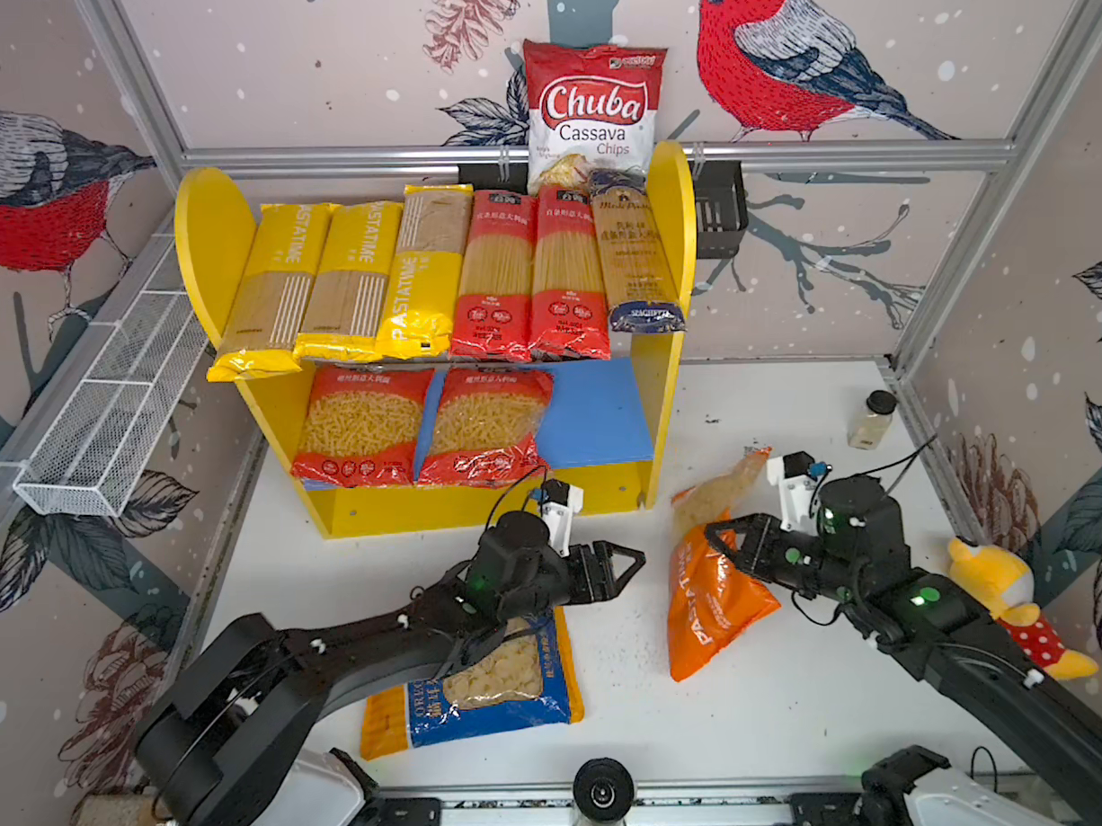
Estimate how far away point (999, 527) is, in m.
1.012
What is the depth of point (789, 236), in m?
1.089
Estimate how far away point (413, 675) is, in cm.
58.2
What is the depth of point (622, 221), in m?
0.780
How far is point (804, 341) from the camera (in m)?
1.245
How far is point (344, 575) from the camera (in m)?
0.944
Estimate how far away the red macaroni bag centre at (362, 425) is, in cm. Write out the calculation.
Actual size ≈ 17.0 cm
Edge pixels: (303, 416), (422, 434)
Apparent size = sqrt((422 - 303)^2 + (434 - 416)^2) = 120 px
Focal length ≈ 650 px
Depth = focal length * actual size / apparent size = 650 * 17.0 / 120 = 92.1 cm
